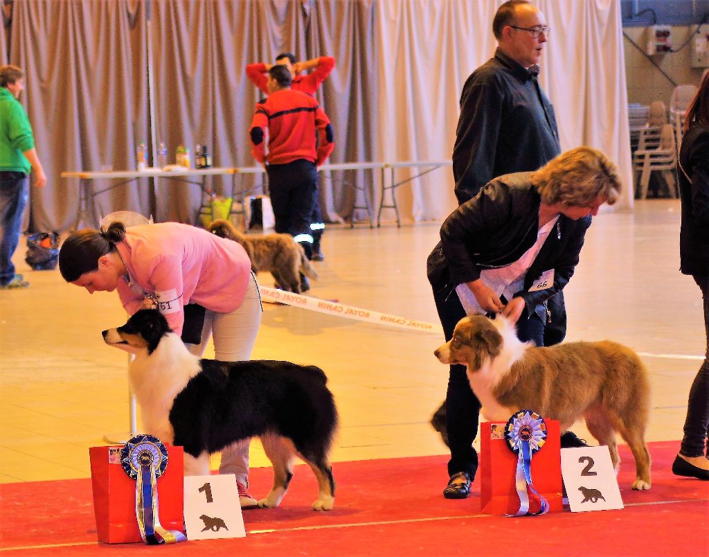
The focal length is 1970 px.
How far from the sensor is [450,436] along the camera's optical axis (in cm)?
723

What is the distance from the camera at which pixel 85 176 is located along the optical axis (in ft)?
85.7

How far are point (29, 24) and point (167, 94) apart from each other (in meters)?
2.37

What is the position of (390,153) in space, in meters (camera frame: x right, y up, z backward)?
(0.57, 1.97, -31.08)

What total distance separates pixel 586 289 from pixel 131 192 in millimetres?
13567

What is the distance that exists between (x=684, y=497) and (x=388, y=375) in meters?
4.45

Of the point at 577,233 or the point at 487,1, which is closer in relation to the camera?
the point at 577,233

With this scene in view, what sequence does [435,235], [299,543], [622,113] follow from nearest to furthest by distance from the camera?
[299,543] → [435,235] → [622,113]

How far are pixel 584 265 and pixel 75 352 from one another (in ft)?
26.4

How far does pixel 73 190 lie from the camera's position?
29.0m

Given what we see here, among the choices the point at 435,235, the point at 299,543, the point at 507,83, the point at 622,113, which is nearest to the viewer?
the point at 299,543

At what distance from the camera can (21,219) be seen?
1780cm

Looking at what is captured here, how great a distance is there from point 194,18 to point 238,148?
7.02 ft

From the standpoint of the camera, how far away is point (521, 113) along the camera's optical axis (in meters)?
7.82

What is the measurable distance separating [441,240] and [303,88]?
13.6 meters

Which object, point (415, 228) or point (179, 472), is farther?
point (415, 228)

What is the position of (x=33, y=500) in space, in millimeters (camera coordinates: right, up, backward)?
(-1156, -799, -7103)

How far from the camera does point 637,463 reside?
23.4ft

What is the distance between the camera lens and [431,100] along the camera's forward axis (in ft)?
101

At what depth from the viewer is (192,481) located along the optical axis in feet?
20.3

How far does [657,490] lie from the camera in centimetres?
711

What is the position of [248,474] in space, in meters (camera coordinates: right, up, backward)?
(-0.41, -0.77, -7.73)
